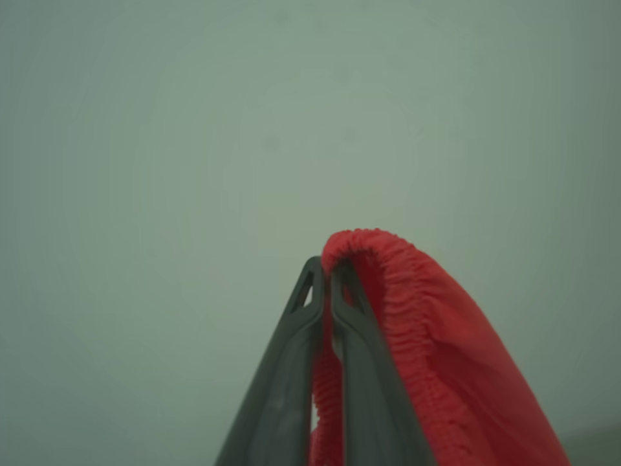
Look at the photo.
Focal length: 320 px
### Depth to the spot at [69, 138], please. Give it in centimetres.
42.7 centimetres

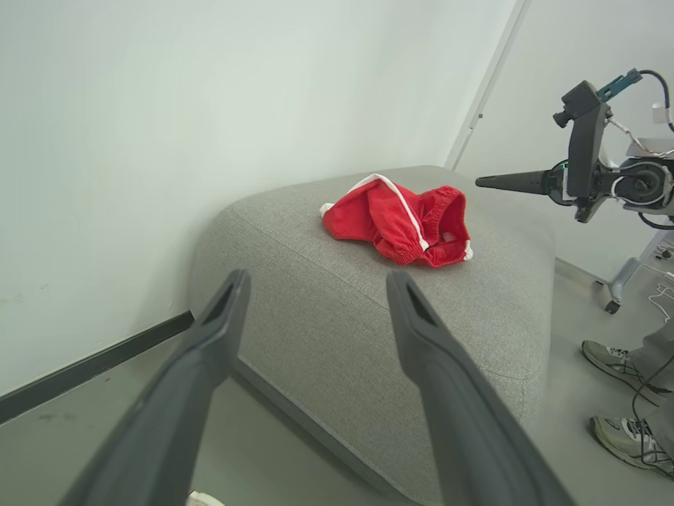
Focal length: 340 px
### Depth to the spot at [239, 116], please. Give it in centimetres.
56.1 centimetres

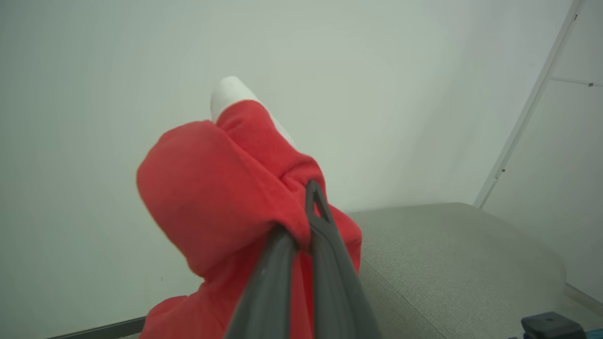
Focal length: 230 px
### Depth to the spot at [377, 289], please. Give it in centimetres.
51.2 centimetres

